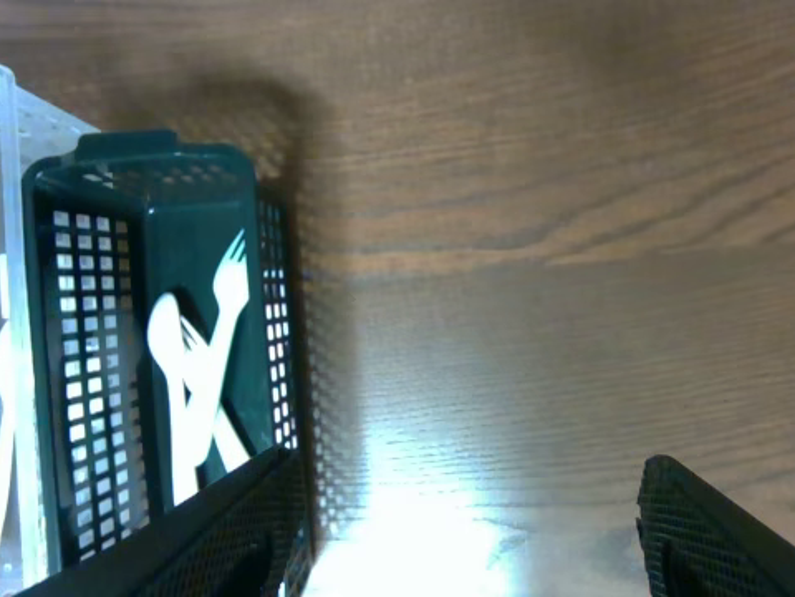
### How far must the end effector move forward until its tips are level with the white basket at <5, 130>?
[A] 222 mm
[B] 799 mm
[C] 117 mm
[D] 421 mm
A

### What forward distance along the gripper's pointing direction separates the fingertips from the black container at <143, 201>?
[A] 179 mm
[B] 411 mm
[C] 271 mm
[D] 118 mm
C

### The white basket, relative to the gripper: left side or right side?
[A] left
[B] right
A

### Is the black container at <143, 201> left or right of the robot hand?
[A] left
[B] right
A

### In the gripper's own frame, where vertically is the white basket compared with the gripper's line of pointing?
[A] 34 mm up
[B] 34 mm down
A

